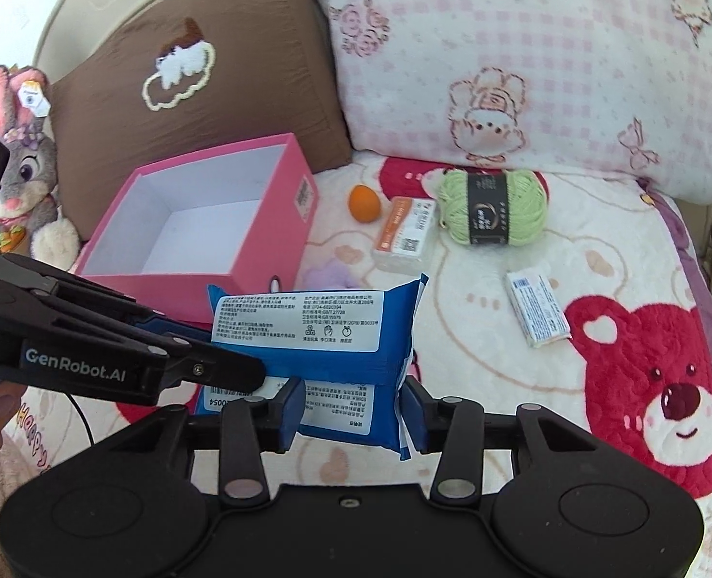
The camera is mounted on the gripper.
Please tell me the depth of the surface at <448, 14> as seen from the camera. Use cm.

30.9 cm from the camera.

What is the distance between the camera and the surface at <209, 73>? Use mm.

It's 392 mm away.

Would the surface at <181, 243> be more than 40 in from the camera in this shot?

no

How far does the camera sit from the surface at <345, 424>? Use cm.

It's about 13.9 cm away.

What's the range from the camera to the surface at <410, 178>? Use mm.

Roughly 464 mm from the viewpoint.

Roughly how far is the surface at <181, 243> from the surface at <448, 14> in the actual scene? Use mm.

Approximately 484 mm.

